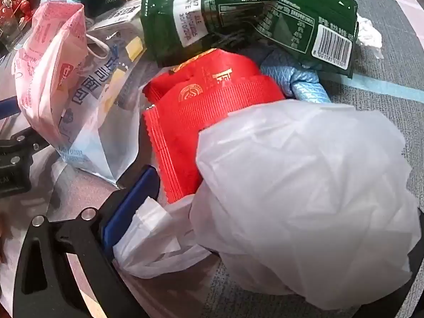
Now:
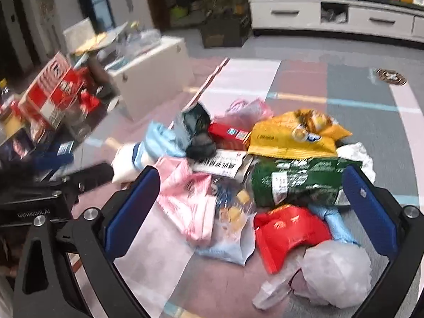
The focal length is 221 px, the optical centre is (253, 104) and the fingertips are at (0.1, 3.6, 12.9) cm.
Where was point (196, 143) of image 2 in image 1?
out of view
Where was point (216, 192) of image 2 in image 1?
[105, 52]
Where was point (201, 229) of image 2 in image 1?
[39, 96]
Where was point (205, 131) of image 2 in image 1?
out of view
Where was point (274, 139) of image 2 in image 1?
out of view
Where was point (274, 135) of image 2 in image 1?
out of view
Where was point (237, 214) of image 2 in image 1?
[118, 78]
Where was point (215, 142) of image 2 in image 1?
out of view
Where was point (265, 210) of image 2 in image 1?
[169, 68]
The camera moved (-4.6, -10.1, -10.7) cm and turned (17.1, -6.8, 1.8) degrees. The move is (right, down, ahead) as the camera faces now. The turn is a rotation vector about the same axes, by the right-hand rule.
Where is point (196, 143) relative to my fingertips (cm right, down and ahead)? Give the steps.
In image 1: out of view, so can't triangulate
Estimated depth ≈ 26.2 cm
Right of the camera ≈ -7.0 cm
Down from the camera ≈ 4.8 cm
From the fingertips = (right, down, depth) - fingertips = (-7.0, 4.8, 26.2) - (0.1, 3.6, 12.9) = (-7.1, 1.2, 13.3) cm
If I closed now, would that point be between the fingertips? no
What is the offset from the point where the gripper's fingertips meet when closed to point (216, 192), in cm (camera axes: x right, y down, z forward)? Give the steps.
In image 1: (105, 52)
Lens distortion: too large to triangulate
Estimated depth ≈ 26.5 cm
Right of the camera ≈ -4.7 cm
Down from the camera ≈ 11.3 cm
From the fingertips = (right, down, depth) - fingertips = (-4.7, 11.3, 26.5) - (0.1, 3.6, 12.9) = (-4.8, 7.7, 13.6) cm
If I closed now, would that point be between the fingertips? no
